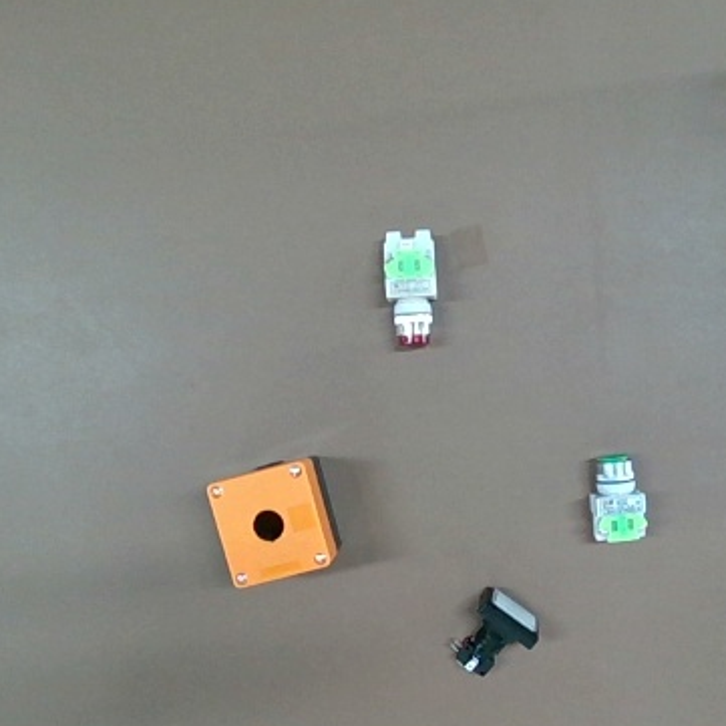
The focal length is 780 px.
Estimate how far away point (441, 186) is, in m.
0.581
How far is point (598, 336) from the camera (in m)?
0.591
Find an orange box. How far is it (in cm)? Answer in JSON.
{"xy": [276, 523], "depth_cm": 54.7}
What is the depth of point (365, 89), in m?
0.575
